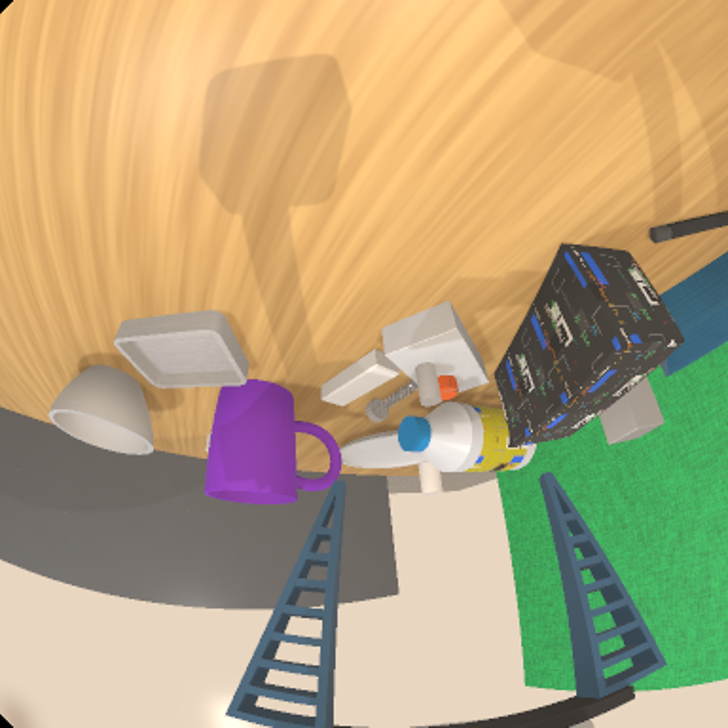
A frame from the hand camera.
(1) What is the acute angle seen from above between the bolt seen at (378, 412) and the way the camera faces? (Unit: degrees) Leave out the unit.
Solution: 33
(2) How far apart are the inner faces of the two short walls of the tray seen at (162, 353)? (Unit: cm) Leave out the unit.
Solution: 7.1
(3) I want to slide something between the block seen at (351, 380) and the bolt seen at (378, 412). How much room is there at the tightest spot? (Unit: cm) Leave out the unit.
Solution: 2.2
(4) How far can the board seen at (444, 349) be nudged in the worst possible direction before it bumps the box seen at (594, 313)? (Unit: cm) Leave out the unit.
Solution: 1.6
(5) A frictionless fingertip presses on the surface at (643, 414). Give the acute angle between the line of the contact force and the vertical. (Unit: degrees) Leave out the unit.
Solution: 89
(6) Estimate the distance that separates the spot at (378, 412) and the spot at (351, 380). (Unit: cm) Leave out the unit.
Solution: 6.1
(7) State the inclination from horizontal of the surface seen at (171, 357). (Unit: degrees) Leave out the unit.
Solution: 0
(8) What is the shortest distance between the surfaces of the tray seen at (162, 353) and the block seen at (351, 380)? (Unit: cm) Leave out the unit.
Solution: 5.8
